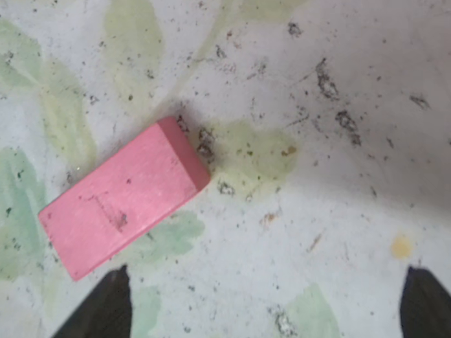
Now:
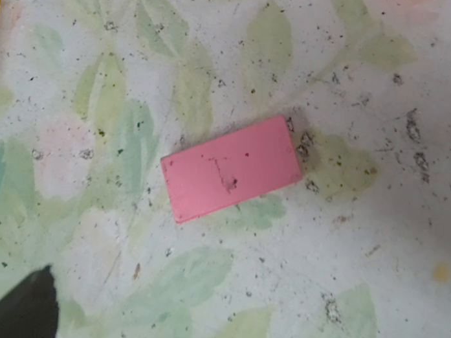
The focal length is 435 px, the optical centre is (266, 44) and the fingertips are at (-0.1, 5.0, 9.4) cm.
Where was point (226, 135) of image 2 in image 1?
[105, 163]
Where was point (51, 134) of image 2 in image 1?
out of view
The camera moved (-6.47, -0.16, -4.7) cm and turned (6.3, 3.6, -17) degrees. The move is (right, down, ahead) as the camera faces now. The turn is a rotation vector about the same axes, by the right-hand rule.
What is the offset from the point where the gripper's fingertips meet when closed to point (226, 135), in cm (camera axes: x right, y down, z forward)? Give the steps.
Same point in image 1: (105, 163)
Lens distortion: small
Without the rotation = (105, 163) rotated by (-6.3, -3.6, 17) degrees = (31, 159)
Shift in x = 31 − 226 = -195 px
Pixels from centre = 31 − 266 = -235 px
Depth = (focal length × move right − pixels from centre × move ahead) ÷ shift = (435 × (-6.47) − (-235) × (-4.7)) ÷ (-195) = (-2814.45 − 1104.5) ÷ (-195) = -3918.95 ÷ (-195) = 20.1 cm
Right of the camera ≈ -1.9 cm
Down from the camera ≈ 3.9 cm
Offset = (right, down, depth) − fingertips = (-1.9, 3.9, 20.1) − (-0.1, 5.0, 9.4) = (-1.8, -1.1, 10.7) cm
If I closed now, would that point be between the fingertips? no
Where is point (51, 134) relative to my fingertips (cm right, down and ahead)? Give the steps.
Same point in image 1: out of view, so can't triangulate
Depth by eye ≈ 22.1 cm
Right of the camera ≈ -10.9 cm
Down from the camera ≈ 4.2 cm
Offset = (right, down, depth) − fingertips = (-10.9, 4.2, 22.1) − (-0.1, 5.0, 9.4) = (-10.8, -0.8, 12.7) cm
If I closed now, would that point be between the fingertips? no
